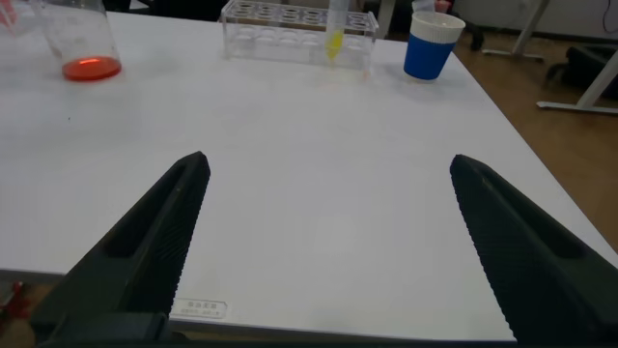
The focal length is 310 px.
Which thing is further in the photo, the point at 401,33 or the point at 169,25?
the point at 401,33

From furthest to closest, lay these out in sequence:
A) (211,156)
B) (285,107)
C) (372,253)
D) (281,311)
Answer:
1. (285,107)
2. (211,156)
3. (372,253)
4. (281,311)

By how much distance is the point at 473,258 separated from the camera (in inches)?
10.65

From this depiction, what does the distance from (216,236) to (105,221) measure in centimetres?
9.6

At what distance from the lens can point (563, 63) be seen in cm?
251.2

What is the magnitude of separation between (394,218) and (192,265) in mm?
182

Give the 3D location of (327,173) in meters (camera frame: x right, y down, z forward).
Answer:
(0.022, -0.004, 0.333)

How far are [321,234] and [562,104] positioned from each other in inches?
98.59

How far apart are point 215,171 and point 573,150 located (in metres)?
2.131

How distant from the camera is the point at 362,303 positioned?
0.233m

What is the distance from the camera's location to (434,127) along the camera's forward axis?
41.6cm

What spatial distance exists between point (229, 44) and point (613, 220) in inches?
68.26

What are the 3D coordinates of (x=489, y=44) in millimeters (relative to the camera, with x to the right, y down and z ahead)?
(1738, -1261, 2958)

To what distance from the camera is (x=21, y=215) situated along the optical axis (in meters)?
0.261

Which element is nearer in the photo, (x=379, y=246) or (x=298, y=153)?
(x=379, y=246)

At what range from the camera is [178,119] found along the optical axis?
1.242ft

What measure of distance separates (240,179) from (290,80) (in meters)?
0.224

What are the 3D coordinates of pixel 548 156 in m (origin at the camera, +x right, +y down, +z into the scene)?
(1.309, -0.115, 1.675)

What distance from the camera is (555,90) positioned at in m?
2.308

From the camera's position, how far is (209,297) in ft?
0.740

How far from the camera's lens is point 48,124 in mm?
350

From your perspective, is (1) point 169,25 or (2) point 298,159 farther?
(1) point 169,25

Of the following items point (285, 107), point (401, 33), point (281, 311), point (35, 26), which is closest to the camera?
point (281, 311)
